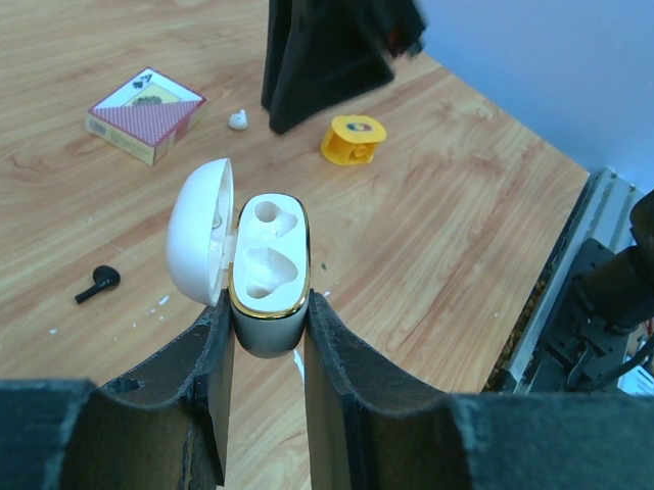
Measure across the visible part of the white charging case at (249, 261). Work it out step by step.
Actual size ≈ 4.2 cm
Edge pixels: (171, 216), (308, 296)
Apparent size = √((308 - 171)² + (296 - 216)²) = 159 px
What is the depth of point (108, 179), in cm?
34.7
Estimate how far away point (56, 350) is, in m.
0.26
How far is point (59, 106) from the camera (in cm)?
37.6
